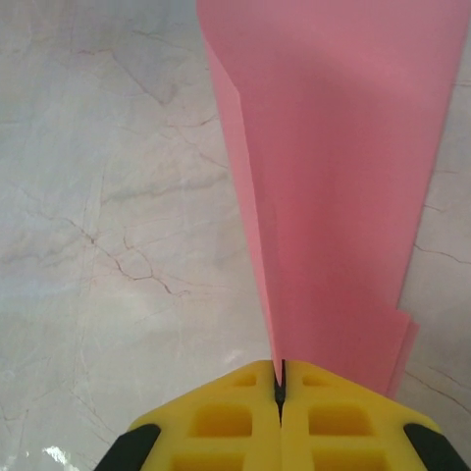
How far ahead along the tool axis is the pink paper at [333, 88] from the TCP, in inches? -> 2.8 in.
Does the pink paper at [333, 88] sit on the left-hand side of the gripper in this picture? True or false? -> False.
